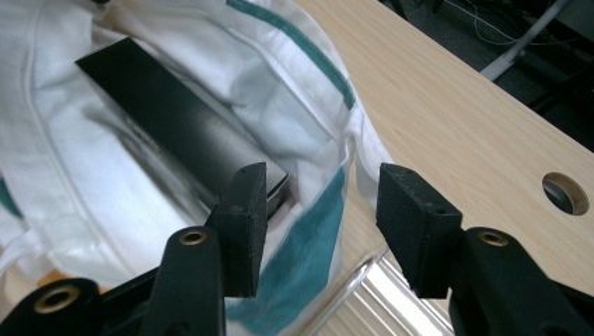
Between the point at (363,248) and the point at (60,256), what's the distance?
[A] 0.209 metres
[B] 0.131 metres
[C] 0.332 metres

A

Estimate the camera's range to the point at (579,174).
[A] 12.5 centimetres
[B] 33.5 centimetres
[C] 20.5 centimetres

B

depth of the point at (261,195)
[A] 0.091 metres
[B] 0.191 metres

A

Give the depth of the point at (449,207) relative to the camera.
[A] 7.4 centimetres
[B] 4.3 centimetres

A

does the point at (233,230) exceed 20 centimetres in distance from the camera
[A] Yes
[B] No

B

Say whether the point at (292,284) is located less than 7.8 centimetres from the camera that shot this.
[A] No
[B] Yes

A

